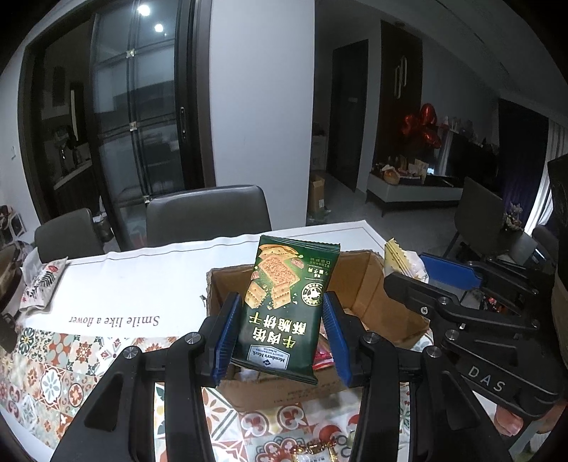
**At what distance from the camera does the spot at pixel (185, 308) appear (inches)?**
15.3 inches

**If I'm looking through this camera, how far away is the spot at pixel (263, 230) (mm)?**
638 millimeters

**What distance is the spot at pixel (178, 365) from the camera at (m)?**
0.061 meters

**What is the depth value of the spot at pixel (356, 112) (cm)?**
233.6 centimeters

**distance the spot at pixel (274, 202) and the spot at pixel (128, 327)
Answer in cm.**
120.5 centimeters

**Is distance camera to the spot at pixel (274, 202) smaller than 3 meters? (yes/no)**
Yes

